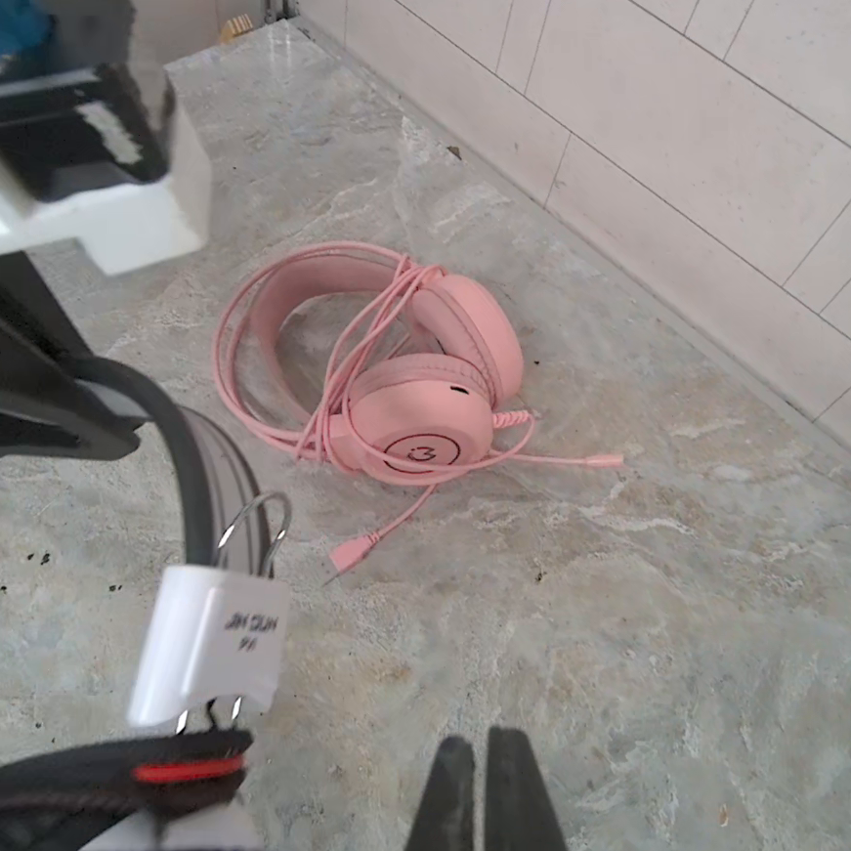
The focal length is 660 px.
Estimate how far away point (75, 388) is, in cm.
20.7
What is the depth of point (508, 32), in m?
0.620
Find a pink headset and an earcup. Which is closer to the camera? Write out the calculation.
Pink headset: pixel (406, 418), depth ≈ 41.1 cm
Earcup: pixel (451, 305), depth ≈ 45.4 cm
Depths: 41.1 < 45.4
Answer: pink headset
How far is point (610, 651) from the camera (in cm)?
45.4
